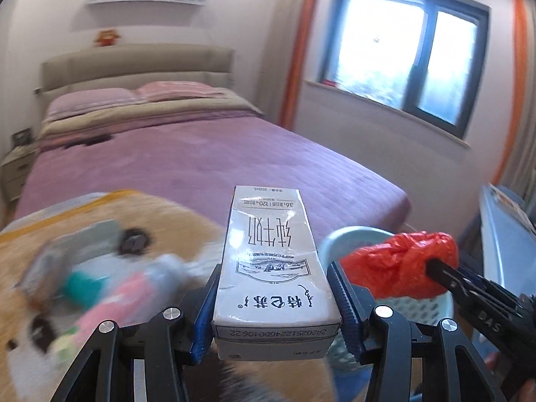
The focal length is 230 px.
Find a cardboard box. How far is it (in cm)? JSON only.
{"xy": [275, 309], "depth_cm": 8.5}
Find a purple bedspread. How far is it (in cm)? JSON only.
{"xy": [192, 164], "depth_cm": 90.3}
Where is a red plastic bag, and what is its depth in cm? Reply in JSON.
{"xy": [390, 268], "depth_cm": 18.7}
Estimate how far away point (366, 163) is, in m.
1.927
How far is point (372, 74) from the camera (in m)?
1.738
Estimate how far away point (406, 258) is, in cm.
18.6
